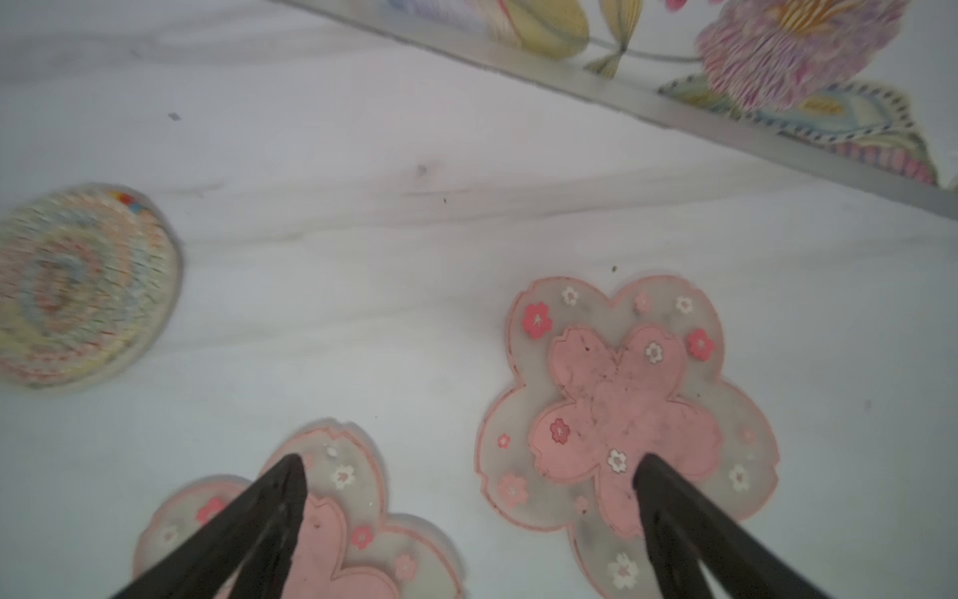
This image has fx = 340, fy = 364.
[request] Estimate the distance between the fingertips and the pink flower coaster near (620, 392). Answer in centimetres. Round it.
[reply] The pink flower coaster near (620, 392) is 12 centimetres away.
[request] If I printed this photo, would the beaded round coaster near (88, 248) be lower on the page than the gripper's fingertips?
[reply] No.
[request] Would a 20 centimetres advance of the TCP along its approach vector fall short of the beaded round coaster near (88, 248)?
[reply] no
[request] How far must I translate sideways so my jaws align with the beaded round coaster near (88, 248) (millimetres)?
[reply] My estimate is 206 millimetres to the left.
